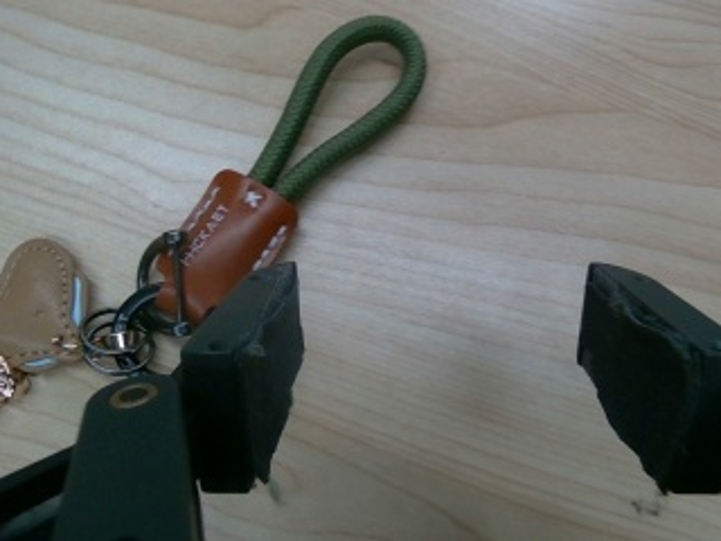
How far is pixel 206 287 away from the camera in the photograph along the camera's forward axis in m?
0.124

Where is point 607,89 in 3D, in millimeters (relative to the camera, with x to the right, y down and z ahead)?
(80, -59, 152)

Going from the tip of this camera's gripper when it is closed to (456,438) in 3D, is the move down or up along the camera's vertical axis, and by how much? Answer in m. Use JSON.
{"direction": "down", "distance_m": 0.038}

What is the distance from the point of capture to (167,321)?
126mm

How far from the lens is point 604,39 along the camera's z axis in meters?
0.156

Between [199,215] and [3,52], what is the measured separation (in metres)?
0.082

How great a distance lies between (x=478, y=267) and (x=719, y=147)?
91 mm

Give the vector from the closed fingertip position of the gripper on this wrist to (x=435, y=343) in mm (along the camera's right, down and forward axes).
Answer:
(2, 14, 22)

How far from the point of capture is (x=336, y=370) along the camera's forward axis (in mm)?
131

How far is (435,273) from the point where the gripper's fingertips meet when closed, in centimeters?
2.7

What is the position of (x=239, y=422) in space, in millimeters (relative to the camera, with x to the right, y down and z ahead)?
(-17, 21, 70)

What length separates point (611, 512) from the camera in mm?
124

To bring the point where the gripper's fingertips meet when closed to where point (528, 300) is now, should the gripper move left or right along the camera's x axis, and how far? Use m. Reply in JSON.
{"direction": "right", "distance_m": 0.029}

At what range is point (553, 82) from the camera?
15.2 centimetres

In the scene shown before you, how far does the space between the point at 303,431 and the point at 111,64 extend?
0.394 feet

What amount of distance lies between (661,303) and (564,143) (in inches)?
3.34

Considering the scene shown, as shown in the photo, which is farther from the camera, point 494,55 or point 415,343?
point 494,55

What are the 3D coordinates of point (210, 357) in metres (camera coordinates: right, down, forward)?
(-0.020, 0.012, 0.068)

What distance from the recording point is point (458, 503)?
0.407 ft

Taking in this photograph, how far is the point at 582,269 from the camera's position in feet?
0.453

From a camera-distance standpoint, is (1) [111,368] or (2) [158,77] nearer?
(1) [111,368]

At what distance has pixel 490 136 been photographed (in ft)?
0.482

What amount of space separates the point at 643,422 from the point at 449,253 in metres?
0.074

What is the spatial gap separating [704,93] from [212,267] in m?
0.163

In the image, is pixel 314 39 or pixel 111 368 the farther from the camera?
pixel 314 39
